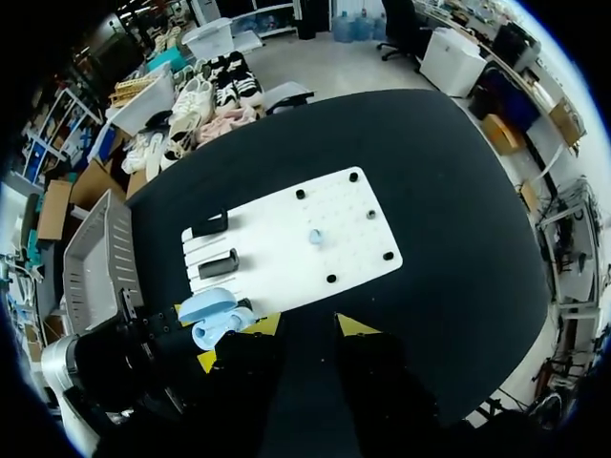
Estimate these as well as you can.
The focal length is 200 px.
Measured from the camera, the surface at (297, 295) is 25 cm away.
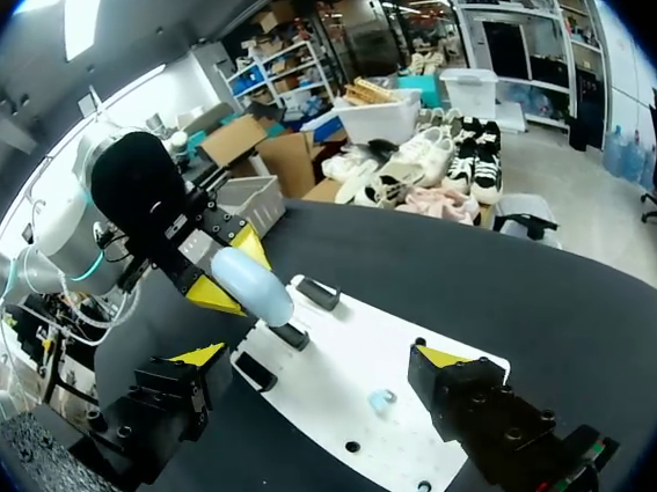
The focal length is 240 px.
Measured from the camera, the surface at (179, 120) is 363 cm away.
